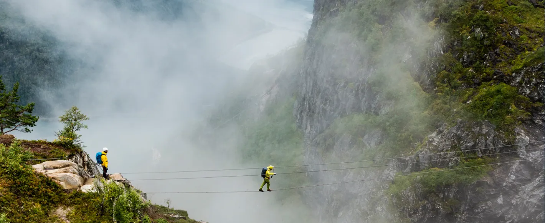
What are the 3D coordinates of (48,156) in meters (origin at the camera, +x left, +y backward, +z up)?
(20.43, -30.89, -4.08)

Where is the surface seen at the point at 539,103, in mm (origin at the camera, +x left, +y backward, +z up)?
(-29477, -37438, 913)

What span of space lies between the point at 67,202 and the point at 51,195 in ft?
4.50

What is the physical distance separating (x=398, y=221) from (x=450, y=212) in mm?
7574

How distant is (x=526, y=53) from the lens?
1593 inches

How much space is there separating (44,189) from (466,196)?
148 feet

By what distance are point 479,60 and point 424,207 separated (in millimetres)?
21287

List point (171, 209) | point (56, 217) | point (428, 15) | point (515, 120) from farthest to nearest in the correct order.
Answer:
point (428, 15)
point (171, 209)
point (515, 120)
point (56, 217)

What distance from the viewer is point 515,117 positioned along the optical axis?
38875 millimetres

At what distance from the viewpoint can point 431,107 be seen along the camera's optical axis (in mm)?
50531

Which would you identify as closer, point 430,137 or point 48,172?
point 48,172

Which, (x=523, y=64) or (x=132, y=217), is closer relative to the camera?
(x=132, y=217)

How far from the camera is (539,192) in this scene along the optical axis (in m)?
35.3

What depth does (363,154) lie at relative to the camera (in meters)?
62.0

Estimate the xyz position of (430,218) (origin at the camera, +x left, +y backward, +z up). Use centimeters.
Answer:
(-2131, -4556, -1444)

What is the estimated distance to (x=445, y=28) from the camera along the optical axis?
5194cm

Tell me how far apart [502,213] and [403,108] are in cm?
2071

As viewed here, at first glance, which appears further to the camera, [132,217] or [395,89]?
[395,89]

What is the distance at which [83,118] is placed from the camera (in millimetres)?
34750

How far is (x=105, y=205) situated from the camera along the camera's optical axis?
26.4 m

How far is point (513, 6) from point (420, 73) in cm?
1525

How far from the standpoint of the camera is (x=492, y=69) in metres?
44.2

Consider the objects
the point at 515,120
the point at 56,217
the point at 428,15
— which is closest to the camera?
the point at 56,217
